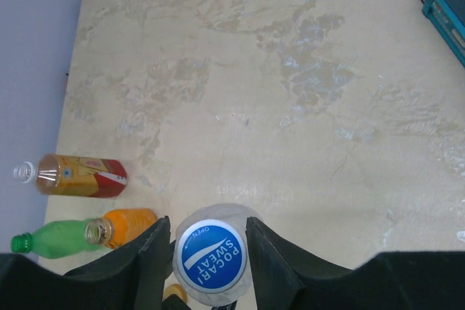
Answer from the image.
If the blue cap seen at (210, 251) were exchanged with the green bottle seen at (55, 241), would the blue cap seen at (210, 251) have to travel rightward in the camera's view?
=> No.
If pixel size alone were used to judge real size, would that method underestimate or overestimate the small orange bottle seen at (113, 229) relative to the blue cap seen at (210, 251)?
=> Underestimate.
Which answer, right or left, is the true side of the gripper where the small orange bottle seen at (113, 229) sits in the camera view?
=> Left.
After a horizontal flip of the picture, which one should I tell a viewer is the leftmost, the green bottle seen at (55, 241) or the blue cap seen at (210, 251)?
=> The blue cap.
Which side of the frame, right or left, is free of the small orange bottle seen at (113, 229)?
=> Right.
